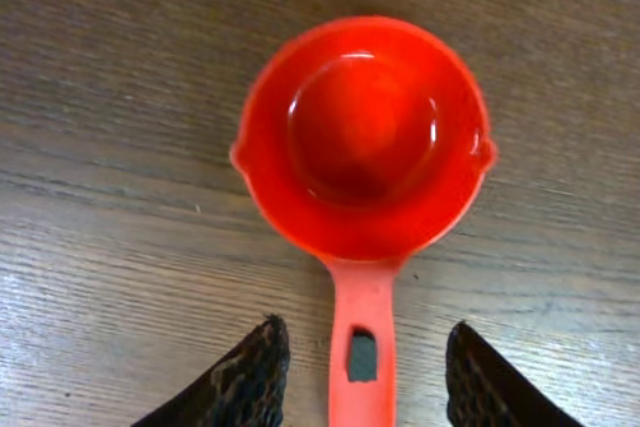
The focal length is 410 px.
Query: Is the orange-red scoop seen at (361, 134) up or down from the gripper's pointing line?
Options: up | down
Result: up
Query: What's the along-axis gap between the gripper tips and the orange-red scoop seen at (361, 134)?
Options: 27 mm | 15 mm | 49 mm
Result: 49 mm
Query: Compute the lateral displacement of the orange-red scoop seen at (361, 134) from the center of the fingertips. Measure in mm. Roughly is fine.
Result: 3 mm left
